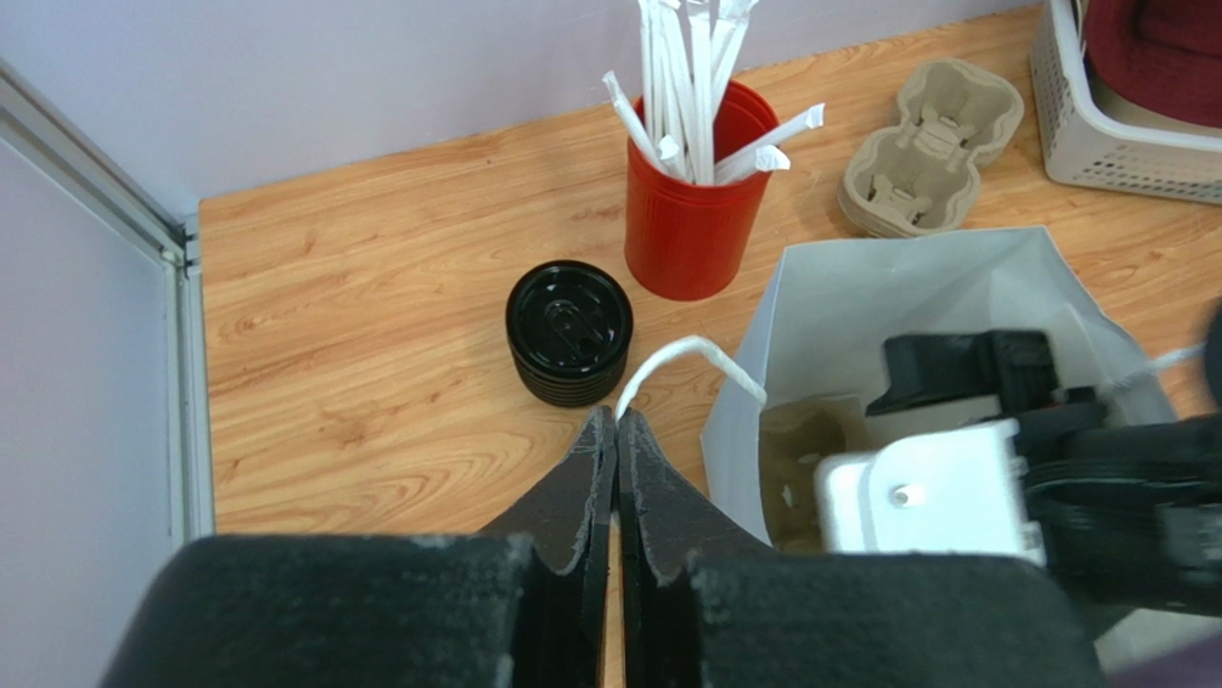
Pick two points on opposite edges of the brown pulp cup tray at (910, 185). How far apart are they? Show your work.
True size ≈ 9.1 cm
Edges: (888, 127), (980, 182)
Apparent size = √((980 − 888)² + (182 − 127)²) = 107 px
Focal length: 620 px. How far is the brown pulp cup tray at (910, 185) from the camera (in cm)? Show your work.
Distance = focal length × true size ÷ apparent size = 620 × 9.1 ÷ 107 = 52.7 cm
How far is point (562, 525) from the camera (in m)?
0.080
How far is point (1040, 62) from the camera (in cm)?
62.4
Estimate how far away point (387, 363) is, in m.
0.515
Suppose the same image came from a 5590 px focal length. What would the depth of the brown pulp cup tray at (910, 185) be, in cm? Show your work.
Distance = focal length × true size ÷ apparent size = 5590 × 9.1 ÷ 107 = 475.4 cm
